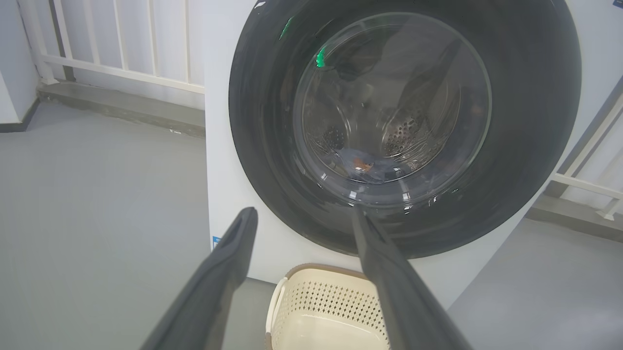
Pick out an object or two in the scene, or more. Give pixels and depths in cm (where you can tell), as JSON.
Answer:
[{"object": "clothes", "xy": [362, 163]}, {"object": "glass window", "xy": [389, 96]}, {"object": "white railing", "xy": [122, 53], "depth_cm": 105.3}]

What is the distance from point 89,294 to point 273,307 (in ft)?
1.417

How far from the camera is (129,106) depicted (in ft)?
3.697

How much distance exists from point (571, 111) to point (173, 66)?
4.411 ft

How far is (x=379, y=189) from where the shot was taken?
1.504 ft

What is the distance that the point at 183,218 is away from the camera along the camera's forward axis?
748mm

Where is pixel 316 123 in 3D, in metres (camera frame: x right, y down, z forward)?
(0.005, -0.108, 0.401)

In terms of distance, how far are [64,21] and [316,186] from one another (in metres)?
1.513

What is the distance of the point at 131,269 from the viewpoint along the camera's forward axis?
56.5cm

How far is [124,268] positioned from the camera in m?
0.562

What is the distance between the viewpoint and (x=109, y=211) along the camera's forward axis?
27.65 inches

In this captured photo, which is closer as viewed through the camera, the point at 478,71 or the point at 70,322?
the point at 478,71

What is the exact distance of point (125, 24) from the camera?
0.988 m

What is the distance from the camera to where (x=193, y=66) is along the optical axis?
1.065 metres

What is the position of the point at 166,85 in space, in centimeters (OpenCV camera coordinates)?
(-71.8, -50.1, 112.5)

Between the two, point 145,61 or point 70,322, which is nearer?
point 70,322

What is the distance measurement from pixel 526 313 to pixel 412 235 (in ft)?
2.082

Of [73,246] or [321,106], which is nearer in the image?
[321,106]
